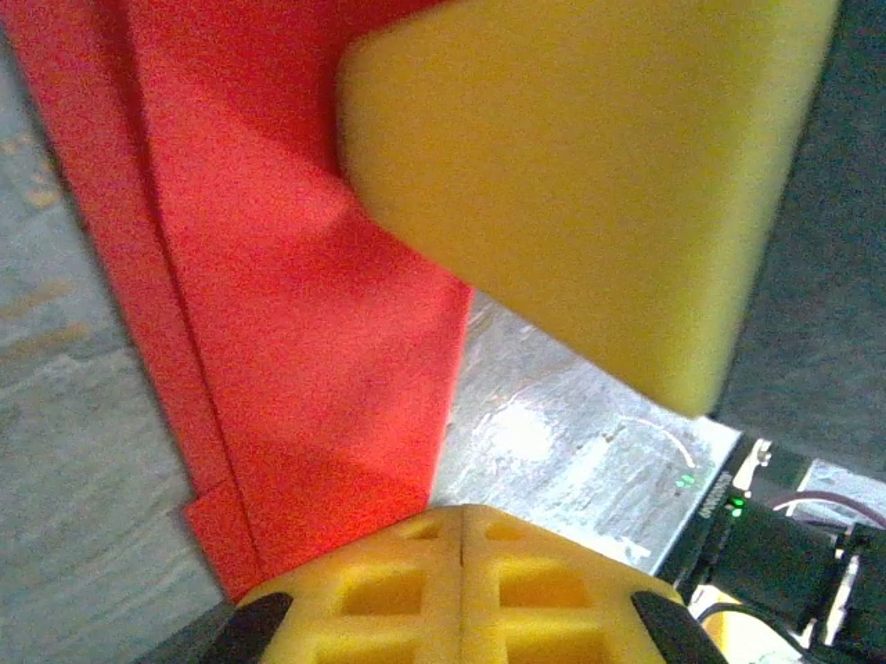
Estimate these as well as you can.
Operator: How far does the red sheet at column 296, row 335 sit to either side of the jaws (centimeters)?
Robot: left 1.8
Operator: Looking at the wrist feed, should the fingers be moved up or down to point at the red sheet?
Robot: up
